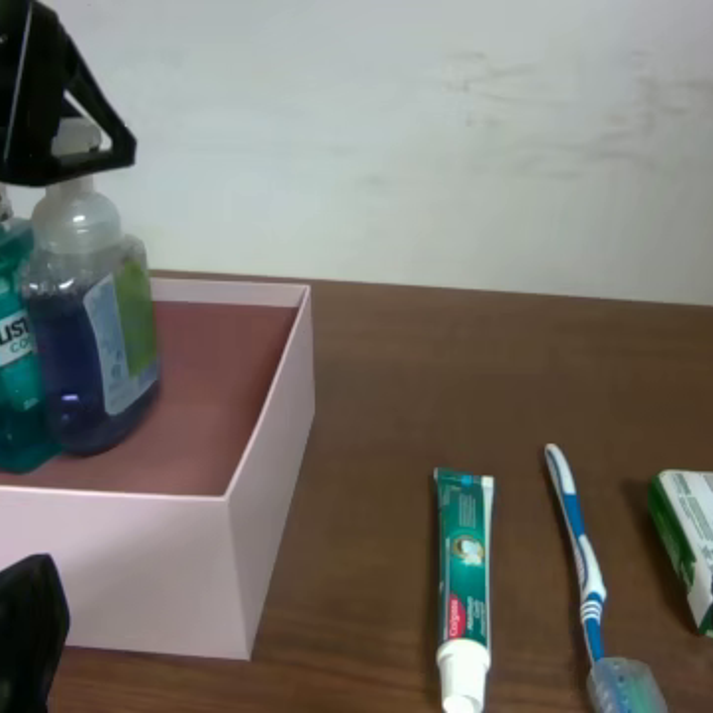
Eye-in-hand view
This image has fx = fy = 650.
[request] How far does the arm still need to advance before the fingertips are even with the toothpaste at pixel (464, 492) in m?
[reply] 0.215 m
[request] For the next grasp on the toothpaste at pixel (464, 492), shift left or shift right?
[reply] right
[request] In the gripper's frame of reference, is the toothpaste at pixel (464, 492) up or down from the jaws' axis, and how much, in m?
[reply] 0.142 m down
